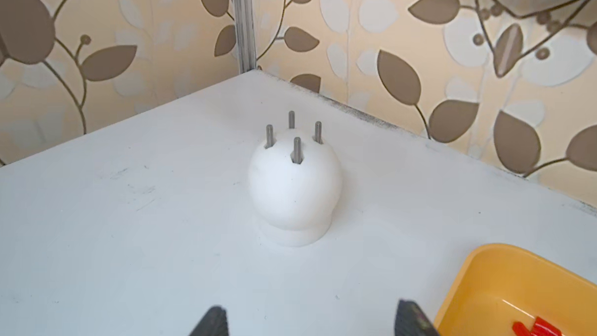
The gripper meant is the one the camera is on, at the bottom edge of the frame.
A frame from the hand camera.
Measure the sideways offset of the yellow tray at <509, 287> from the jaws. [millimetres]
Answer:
209 millimetres to the right
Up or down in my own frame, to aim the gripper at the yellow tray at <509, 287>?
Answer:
down
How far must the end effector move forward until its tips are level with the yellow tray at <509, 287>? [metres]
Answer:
0.185 metres
